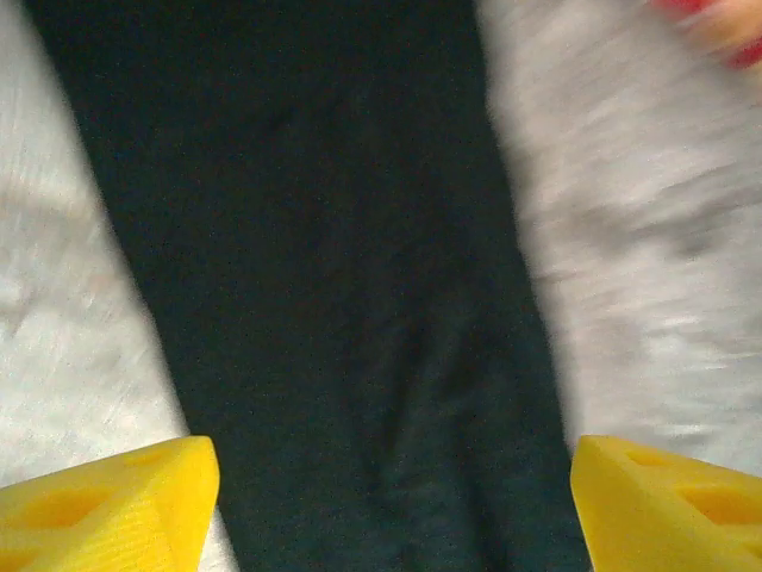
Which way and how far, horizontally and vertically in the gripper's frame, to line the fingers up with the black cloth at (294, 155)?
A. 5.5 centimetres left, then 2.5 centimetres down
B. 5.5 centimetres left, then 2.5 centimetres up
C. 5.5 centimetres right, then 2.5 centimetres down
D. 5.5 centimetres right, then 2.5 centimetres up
B
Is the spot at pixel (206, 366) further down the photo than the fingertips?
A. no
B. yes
A
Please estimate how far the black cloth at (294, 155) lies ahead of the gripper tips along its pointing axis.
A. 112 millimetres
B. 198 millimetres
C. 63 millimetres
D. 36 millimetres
B
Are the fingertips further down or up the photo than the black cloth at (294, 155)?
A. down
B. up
A
